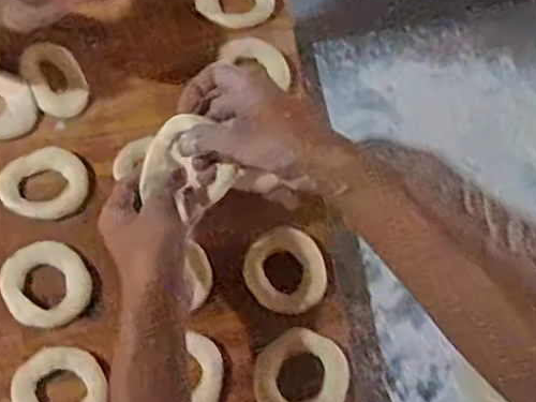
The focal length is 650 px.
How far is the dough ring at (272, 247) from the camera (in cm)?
59.3
